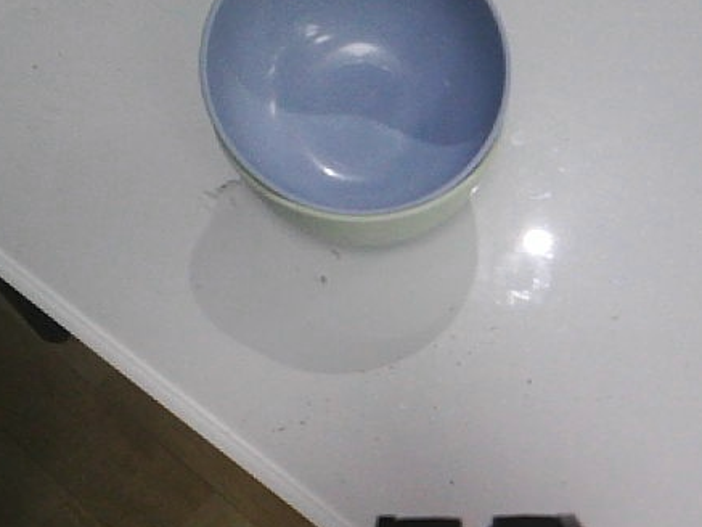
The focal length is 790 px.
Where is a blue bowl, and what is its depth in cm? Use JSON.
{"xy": [355, 106], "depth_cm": 40.6}
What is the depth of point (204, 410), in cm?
36.1
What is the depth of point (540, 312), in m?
0.390
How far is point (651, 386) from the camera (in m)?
0.378
